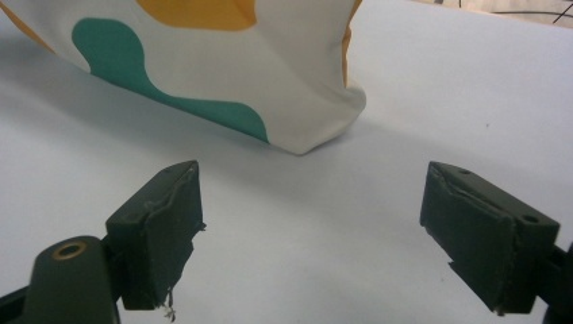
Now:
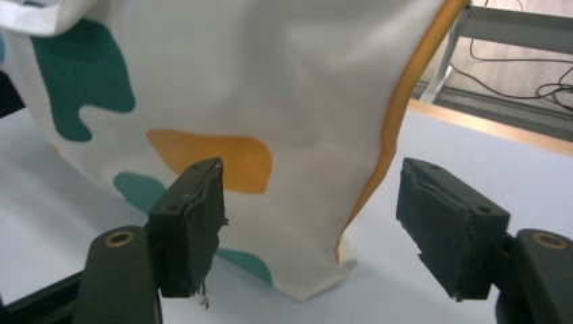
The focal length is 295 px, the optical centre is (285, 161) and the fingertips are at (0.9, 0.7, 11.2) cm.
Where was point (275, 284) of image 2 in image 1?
[269, 138]
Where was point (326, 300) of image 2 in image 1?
[329, 154]
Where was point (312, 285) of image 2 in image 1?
[313, 134]
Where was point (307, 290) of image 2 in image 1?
[307, 141]
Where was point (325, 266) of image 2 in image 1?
[327, 109]
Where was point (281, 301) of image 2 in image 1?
[276, 158]
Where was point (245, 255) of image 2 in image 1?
[233, 107]
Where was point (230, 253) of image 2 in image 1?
[215, 107]
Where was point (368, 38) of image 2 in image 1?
out of view
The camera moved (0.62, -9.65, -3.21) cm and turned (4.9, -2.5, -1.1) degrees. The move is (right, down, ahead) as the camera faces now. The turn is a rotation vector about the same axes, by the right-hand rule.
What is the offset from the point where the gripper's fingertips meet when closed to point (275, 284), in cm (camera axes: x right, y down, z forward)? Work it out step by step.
Same point in image 1: (269, 138)
Lens distortion: small
With the camera's turn undone = (269, 138) rotated by (-4.9, 2.5, 1.1) degrees = (282, 163)
Disparity in y = 163 - 284 = -121 px
Pixels from centre = 163 - 161 = 2 px
Depth = (focal length · move down - pixels from centre · move ahead) / disparity = (295 · (-9.65) - 2 · (-3.21)) / (-121) = (-2846.75 - (-6.42)) / (-121) = -2840.33 / (-121) = 23.5 cm
Right of the camera = (x - centre x) · depth / focal length = (275 - 285) · 23.5 / 295 = -0.8 cm
Down from the camera = (y - centre y) · depth / focal length = (284 - 161) · 23.5 / 295 = 9.8 cm
From the fingertips = (right, down, depth) - fingertips = (-0.8, 9.8, 23.5) - (0.9, 0.7, 11.2) = (-1.7, 9.1, 12.3) cm
Is that point where the fingertips would close? no
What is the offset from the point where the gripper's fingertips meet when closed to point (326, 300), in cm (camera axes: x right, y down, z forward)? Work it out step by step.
Same point in image 1: (329, 154)
Lens distortion: small
With the camera's turn undone = (329, 154) rotated by (-4.9, 2.5, 1.1) degrees = (342, 180)
Disparity in y = 180 - 300 = -120 px
Pixels from centre = 180 - 161 = 19 px
Depth = (focal length · move down - pixels from centre · move ahead) / disparity = (295 · (-9.65) - 19 · (-3.21)) / (-120) = (-2846.75 - (-60.99)) / (-120) = -2785.76 / (-120) = 23.2 cm
Right of the camera = (x - centre x) · depth / focal length = (326 - 285) · 23.2 / 295 = 3.2 cm
Down from the camera = (y - centre y) · depth / focal length = (300 - 161) · 23.2 / 295 = 10.9 cm
From the fingertips = (right, down, depth) - fingertips = (3.2, 10.9, 23.2) - (0.9, 0.7, 11.2) = (2.3, 10.2, 12.0) cm
Is that point where the fingertips would close? no
